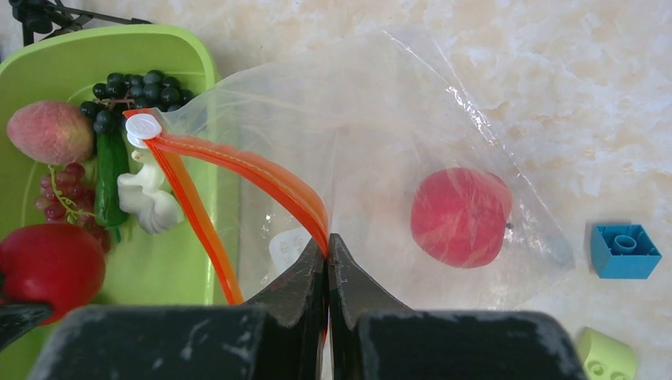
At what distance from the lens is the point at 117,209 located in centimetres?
37.2

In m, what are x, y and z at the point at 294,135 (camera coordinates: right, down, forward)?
(-0.043, -0.058, 0.352)

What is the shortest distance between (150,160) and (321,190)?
0.565 feet

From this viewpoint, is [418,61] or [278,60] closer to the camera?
[418,61]

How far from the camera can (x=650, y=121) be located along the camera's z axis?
27.6cm

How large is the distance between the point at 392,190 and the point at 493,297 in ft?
0.420

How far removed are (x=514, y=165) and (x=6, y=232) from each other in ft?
1.713

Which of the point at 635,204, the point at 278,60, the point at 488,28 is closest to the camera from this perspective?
the point at 635,204

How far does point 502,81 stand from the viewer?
1.003 ft

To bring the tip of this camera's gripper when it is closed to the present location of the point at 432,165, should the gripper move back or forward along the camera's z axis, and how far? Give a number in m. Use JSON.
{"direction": "forward", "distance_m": 0.167}

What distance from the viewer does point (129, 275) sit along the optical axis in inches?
15.26

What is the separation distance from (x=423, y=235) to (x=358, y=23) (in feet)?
0.719

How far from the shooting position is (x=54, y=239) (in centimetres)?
26.0

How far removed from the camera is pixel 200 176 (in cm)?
27.4

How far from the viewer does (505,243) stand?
297 millimetres

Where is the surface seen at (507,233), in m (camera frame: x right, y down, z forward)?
(0.149, 0.036, 0.297)

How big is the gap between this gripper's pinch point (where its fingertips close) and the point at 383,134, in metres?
0.202

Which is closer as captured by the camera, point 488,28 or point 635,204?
point 635,204

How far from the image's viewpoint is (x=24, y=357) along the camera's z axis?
15.99 inches

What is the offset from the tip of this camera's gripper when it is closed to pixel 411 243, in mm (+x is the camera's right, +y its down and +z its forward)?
(73, 27, 167)

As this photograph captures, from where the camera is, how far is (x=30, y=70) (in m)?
0.359

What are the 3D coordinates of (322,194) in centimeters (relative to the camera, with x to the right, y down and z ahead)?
(-1.4, 0.2, 34.0)

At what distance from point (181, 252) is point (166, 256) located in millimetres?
20

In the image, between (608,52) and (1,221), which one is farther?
(1,221)

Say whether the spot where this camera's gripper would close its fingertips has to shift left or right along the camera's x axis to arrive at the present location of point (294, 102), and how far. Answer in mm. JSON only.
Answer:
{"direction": "left", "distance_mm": 39}

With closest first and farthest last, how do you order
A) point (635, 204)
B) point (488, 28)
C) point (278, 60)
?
1. point (635, 204)
2. point (488, 28)
3. point (278, 60)

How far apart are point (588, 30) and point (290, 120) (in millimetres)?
280
